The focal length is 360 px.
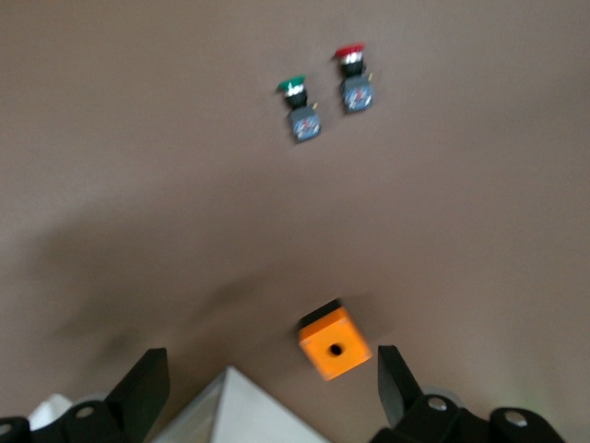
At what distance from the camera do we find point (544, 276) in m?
0.550

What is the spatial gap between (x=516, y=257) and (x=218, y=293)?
18.16 inches

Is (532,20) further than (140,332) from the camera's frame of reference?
No

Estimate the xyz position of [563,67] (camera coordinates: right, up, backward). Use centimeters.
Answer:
(35.7, 20.8, -47.4)

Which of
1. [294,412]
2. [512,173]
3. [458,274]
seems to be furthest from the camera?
[294,412]

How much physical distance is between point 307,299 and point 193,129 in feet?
0.991

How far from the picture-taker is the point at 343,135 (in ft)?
1.626

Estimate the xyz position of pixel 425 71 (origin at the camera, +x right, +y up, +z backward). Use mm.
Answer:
(172, 203, -475)

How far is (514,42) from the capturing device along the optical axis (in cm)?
46.6

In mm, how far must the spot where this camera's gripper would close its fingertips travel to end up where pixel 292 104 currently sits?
369

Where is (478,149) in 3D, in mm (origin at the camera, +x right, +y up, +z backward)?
(256, 104, -501)

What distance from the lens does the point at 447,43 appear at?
467 mm

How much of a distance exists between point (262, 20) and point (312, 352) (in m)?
0.453

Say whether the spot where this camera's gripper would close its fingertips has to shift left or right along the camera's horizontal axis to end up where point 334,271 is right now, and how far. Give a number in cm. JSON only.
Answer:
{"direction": "right", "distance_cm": 6.7}

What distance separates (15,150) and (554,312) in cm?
84.6

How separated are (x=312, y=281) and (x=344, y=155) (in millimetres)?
196

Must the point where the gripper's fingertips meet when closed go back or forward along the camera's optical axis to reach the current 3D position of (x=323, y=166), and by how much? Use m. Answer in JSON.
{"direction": "forward", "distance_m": 0.342}

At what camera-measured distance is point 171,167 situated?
1.655 feet

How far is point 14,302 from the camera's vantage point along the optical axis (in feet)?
1.812

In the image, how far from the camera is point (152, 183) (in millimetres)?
510

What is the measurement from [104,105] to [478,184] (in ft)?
1.759

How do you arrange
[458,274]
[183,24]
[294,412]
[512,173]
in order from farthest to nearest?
[294,412] → [458,274] → [512,173] → [183,24]

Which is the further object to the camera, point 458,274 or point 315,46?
point 458,274

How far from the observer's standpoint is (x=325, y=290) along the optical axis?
0.554 meters

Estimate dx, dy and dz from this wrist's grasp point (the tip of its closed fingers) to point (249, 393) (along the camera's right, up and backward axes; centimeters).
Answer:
(-6.5, -21.0, -39.7)

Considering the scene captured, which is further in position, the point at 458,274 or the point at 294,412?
the point at 294,412

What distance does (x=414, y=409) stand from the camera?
0.105m
